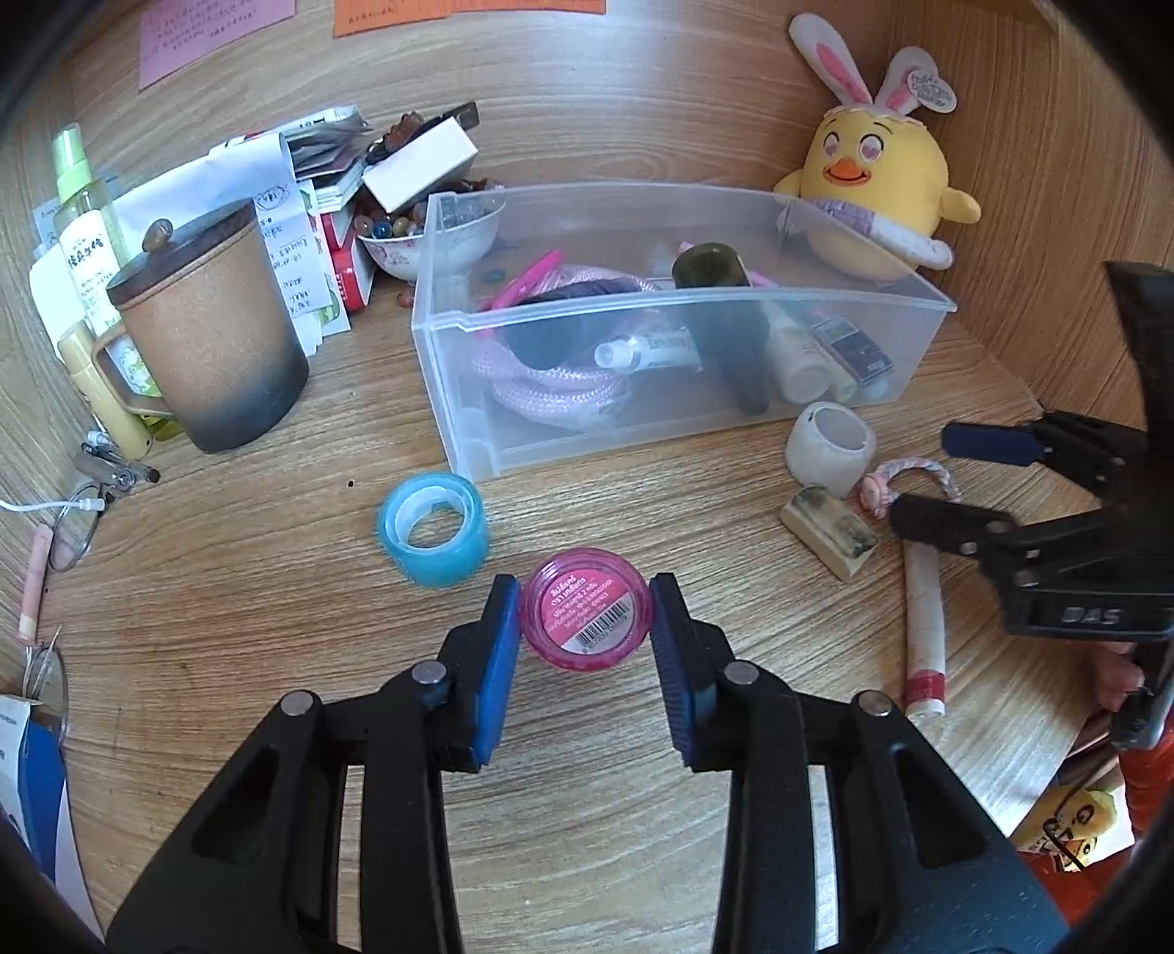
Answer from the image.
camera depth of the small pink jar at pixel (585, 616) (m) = 0.11
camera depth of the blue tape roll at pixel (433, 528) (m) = 0.17
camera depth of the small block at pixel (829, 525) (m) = 0.16
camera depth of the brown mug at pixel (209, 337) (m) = 0.14
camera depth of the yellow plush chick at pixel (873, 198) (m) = 0.26
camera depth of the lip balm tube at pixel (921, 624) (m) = 0.13
